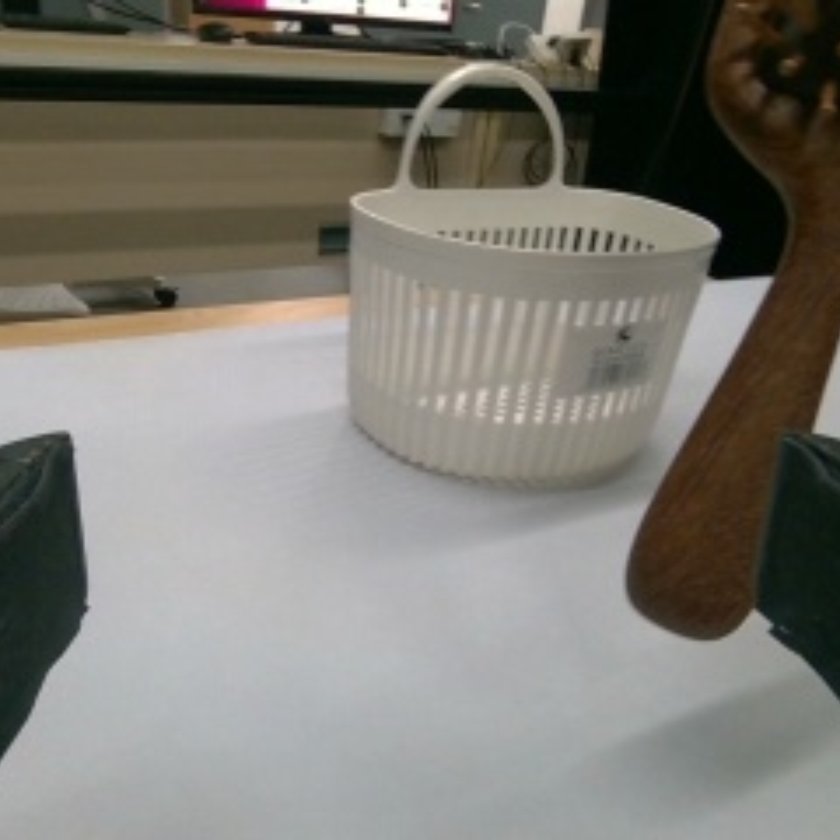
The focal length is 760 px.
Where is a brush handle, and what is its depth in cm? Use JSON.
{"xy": [694, 554], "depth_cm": 17.9}
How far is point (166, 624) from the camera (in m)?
0.234
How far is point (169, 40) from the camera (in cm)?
138.0
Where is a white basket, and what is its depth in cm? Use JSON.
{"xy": [523, 288], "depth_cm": 27.5}
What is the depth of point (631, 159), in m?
1.391
